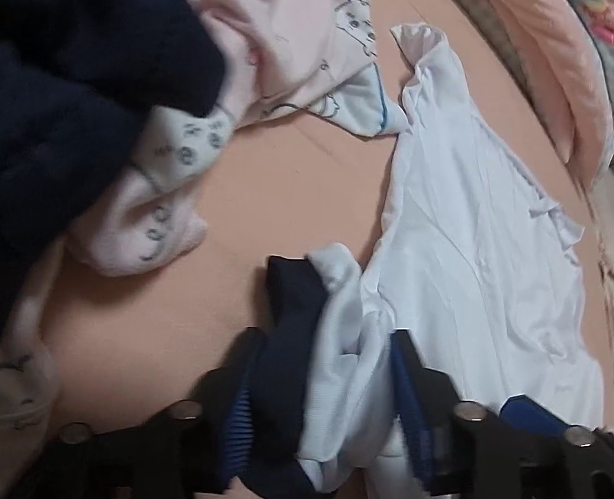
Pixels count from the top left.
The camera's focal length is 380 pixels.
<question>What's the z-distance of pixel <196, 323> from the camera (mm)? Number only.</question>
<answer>109</answer>
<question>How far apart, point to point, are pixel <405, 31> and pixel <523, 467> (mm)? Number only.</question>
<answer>328</answer>
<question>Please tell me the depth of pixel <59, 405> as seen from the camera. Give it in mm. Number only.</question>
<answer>74</answer>
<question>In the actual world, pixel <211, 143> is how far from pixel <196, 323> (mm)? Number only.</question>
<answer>53</answer>
